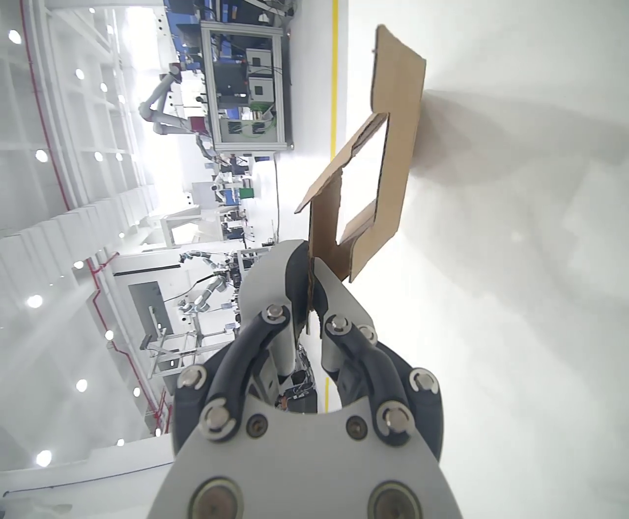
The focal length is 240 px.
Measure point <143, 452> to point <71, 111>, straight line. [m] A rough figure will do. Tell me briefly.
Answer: Estimated: 12.2 m.
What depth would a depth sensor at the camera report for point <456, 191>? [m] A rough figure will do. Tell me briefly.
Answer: Approximately 0.2 m.
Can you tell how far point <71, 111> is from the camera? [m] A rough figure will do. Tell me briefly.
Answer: It's roughly 8.2 m from the lens.
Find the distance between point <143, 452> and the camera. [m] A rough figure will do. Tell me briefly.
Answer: Looks like 6.1 m.
